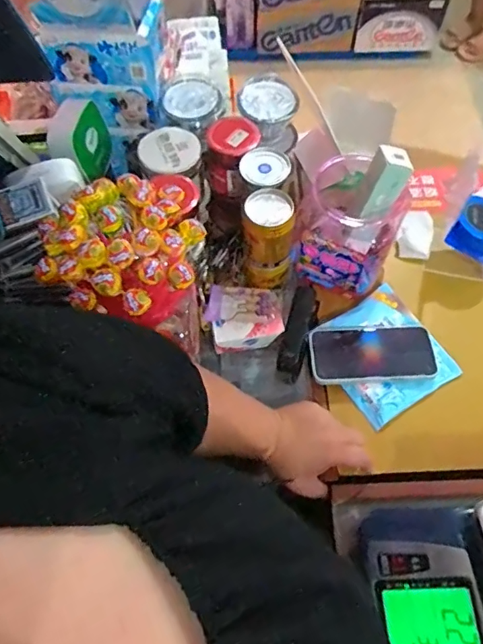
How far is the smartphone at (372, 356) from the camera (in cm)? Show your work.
Edge pixels: (310, 356), (434, 355)
True size across the line of sight: about 16.7 cm
Size in the image = sqrt((434 - 310)^2 + (356 - 355)^2) = 124 px
Focal length: about 500 px
Distance from the camera = focal length * true size / size in the image = 500 * 16.7 / 124 = 67.3 cm
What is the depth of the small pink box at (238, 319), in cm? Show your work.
Edge pixels: (202, 318), (283, 318)
True size across the line of sight: about 11.2 cm
Size in the image = 283 - 202 = 81 px
Distance from the camera = focal length * true size / size in the image = 500 * 11.2 / 81 = 69.1 cm
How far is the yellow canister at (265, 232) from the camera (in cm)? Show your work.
Edge pixels: (268, 188), (268, 289)
True size across the line of sight: about 13.1 cm
Size in the image = 289 - 188 = 101 px
Distance from the camera = focal length * true size / size in the image = 500 * 13.1 / 101 = 64.9 cm
